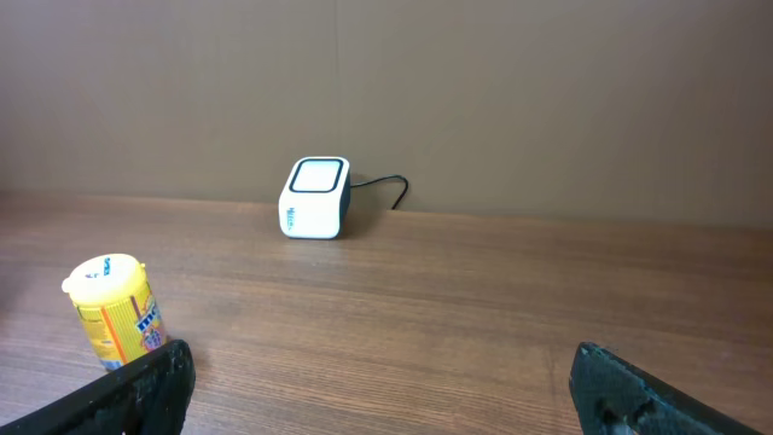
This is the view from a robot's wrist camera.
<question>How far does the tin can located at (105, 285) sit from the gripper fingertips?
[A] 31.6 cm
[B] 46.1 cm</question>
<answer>[A] 31.6 cm</answer>
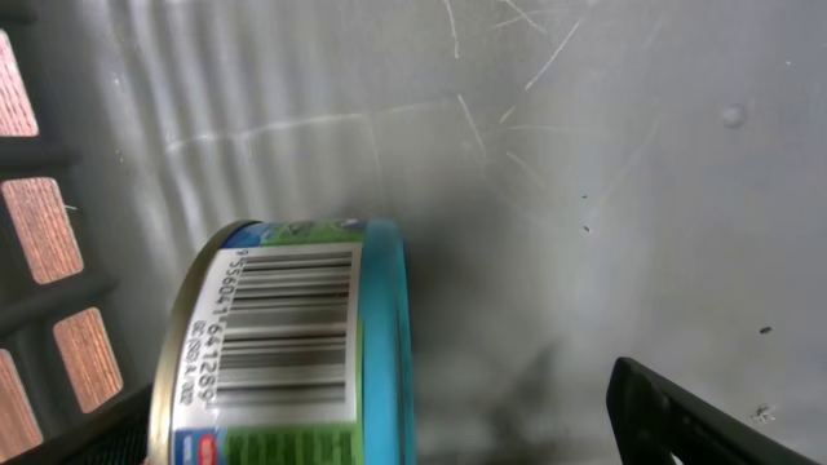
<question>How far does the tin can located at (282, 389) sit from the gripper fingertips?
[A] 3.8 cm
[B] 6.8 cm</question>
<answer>[A] 3.8 cm</answer>
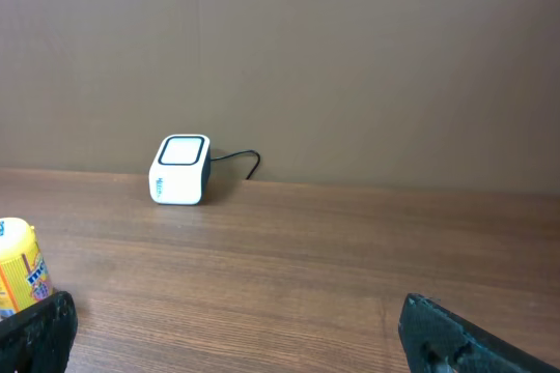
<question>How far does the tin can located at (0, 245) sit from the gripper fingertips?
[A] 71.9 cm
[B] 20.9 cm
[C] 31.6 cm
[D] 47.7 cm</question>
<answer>[C] 31.6 cm</answer>
